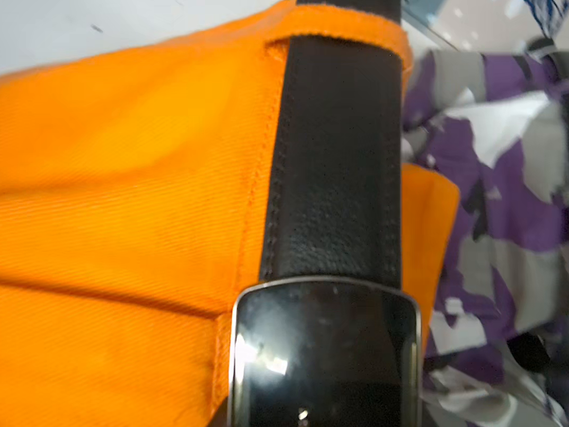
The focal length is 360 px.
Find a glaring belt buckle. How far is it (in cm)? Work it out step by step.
Pixel: (308, 402)
Endpoints: (229, 403), (419, 403)
Size in the image = 419 - 229 = 190 px
Real size ≈ 3.9 cm
Depth = focal length * real size / size in the image = 360 * 3.9 / 190 = 7.4 cm
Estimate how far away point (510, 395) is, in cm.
25.6
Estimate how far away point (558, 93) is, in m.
0.320
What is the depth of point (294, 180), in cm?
8.7
